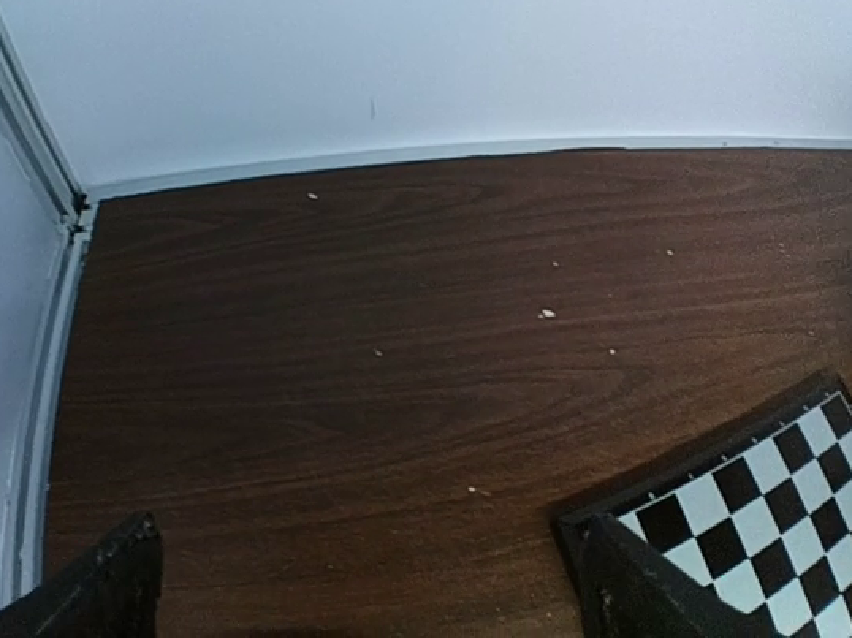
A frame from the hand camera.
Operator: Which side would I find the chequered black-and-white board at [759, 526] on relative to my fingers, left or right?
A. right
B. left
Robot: A.
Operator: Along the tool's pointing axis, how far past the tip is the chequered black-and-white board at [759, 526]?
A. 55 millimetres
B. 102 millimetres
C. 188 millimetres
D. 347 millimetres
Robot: B.
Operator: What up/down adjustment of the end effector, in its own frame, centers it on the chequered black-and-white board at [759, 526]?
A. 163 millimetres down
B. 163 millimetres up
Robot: A.
